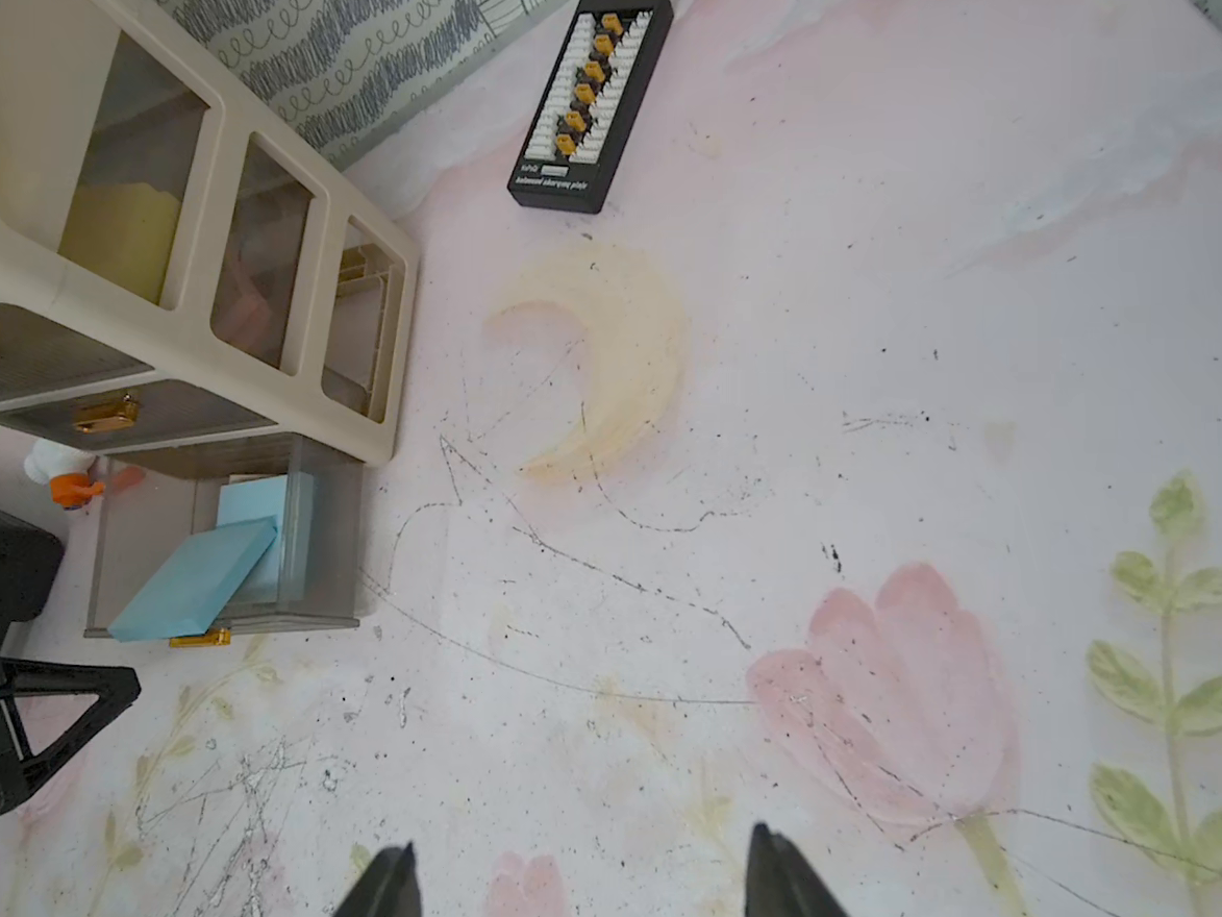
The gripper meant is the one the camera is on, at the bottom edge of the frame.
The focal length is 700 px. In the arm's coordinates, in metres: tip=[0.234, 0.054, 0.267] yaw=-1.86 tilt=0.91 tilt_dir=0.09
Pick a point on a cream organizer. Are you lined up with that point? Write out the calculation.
Cream organizer: at (46, 229)
Going straight down, the gripper lands at: (826, 807)
Error right in the image ≈ -0.252 m
Error up in the image ≈ 0.202 m
Image right, in the arm's axes = (cos(yaw), sin(yaw)) = (cos(-1.86), sin(-1.86)) = (-0.285, -0.958)
Image up, in the arm's axes = (-sin(yaw), cos(yaw)) = (0.958, -0.285)
Move = error right × image right + error up × image up = -0.252 × (-0.285, -0.958) + 0.202 × (0.958, -0.285) = (0.265, 0.184) m
New position = tip + move = (0.234, 0.054) + (0.265, 0.184) = (0.499, 0.238) m
Distance to move = √(0.265² + 0.184²) = 0.323 m
Lined up (within 0.02 m)? 0.323 ≥ 0.02, so no
